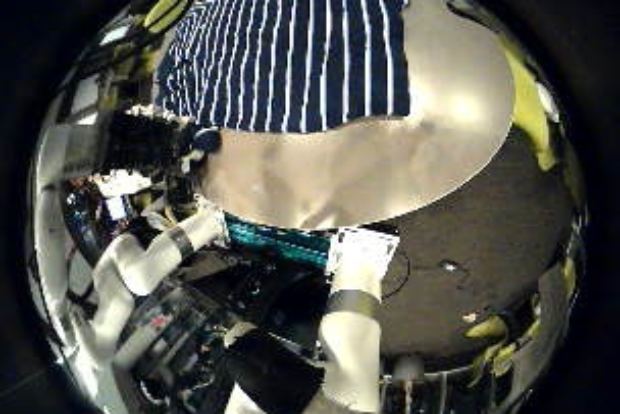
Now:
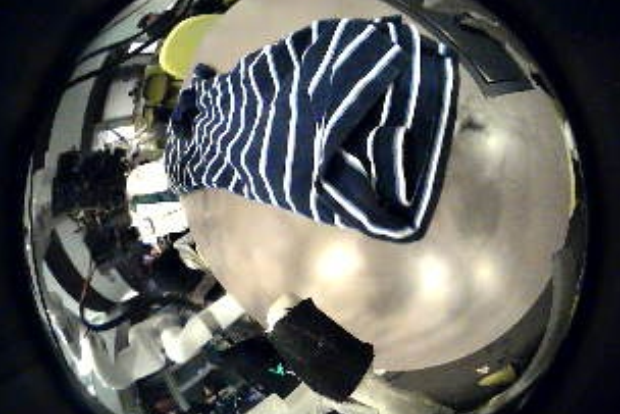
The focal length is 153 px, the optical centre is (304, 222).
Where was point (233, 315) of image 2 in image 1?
[206, 231]
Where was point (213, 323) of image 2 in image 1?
[182, 238]
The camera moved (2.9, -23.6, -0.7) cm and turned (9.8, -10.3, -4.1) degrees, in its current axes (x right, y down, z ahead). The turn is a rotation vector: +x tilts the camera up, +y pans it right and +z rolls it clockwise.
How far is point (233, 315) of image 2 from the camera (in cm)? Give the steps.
Match in image 1: (206, 231)
Lens distortion: too large to triangulate
Estimated depth ≈ 44.6 cm
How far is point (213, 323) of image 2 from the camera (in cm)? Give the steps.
Match in image 1: (182, 238)
Lens distortion: too large to triangulate
Estimated depth ≈ 38.5 cm
